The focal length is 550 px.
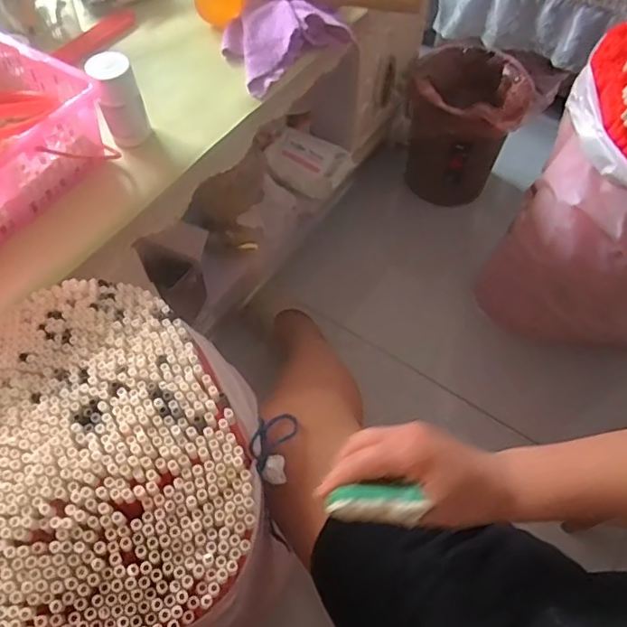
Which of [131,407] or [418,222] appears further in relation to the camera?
[418,222]

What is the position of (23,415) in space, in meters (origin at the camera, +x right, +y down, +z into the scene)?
(-0.237, 0.083, 0.448)

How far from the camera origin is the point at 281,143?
1081 mm

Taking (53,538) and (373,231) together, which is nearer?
(53,538)

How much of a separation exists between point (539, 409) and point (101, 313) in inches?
44.40

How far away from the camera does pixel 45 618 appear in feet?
1.25

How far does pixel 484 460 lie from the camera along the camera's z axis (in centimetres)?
40.0

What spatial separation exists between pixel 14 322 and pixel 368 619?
438mm

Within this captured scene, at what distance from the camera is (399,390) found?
106.1 centimetres

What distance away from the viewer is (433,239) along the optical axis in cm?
144.7

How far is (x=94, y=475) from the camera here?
1.373ft

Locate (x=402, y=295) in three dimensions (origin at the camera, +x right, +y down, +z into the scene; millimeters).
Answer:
(244, -48, 1508)

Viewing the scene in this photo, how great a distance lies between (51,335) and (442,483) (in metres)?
0.36

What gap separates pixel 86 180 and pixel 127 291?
7.36 inches

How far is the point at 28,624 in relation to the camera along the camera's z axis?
1.237 feet

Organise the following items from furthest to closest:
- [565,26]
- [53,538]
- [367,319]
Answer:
1. [367,319]
2. [565,26]
3. [53,538]

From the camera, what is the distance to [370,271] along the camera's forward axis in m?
1.48

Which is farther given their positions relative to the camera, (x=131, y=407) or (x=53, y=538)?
(x=131, y=407)

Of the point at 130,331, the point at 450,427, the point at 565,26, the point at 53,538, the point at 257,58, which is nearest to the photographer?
the point at 53,538

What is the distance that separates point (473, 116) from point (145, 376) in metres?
0.83

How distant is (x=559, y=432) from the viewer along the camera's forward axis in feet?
4.32

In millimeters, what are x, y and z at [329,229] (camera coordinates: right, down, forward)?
(41, -217, 1413)
